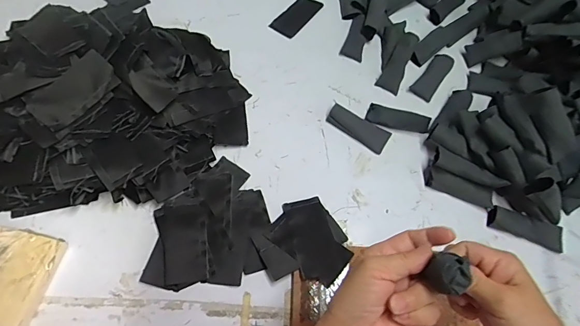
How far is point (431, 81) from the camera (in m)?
0.672
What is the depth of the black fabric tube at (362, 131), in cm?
62.6
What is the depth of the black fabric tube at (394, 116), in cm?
62.6
